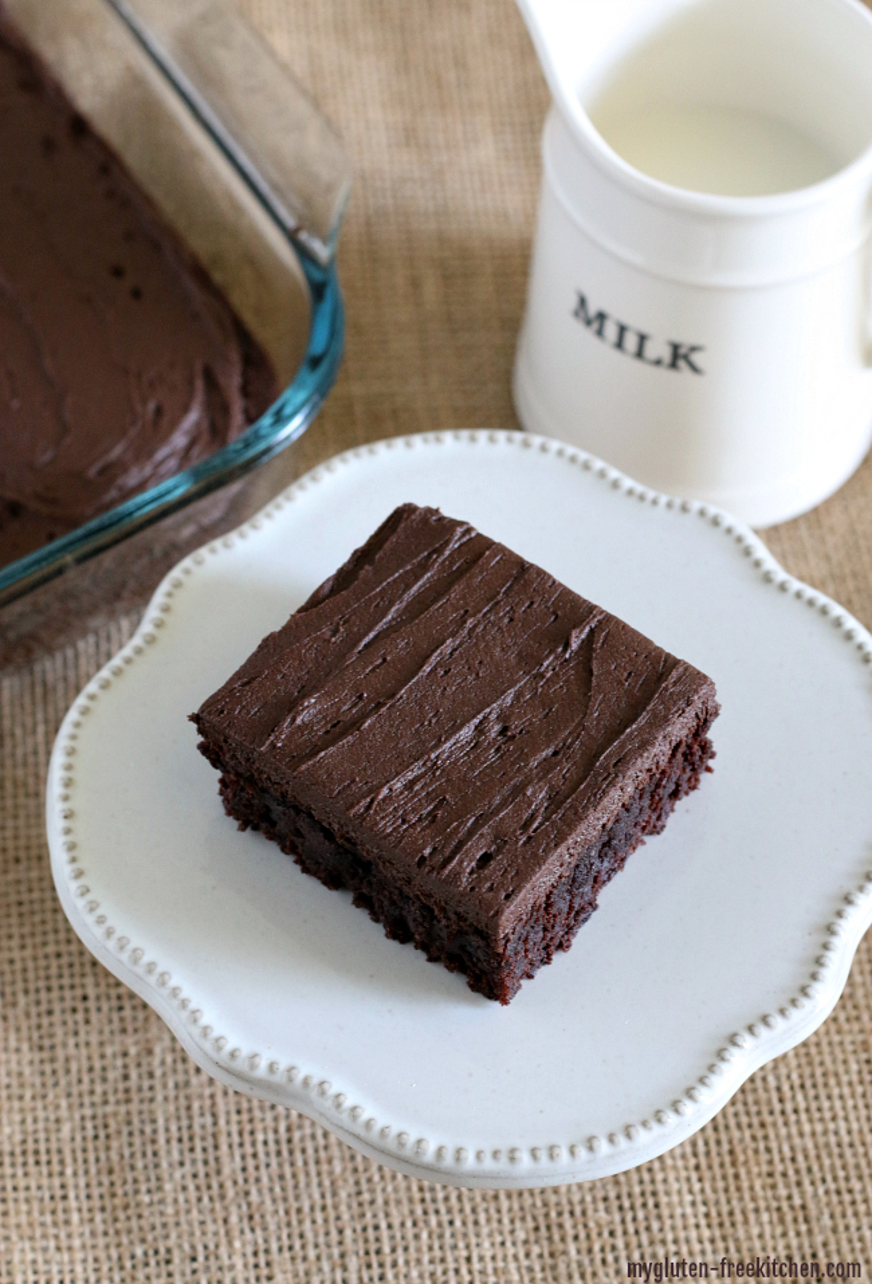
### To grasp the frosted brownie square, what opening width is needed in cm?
About 6.4 cm.

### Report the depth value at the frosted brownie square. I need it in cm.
About 33.5 cm.

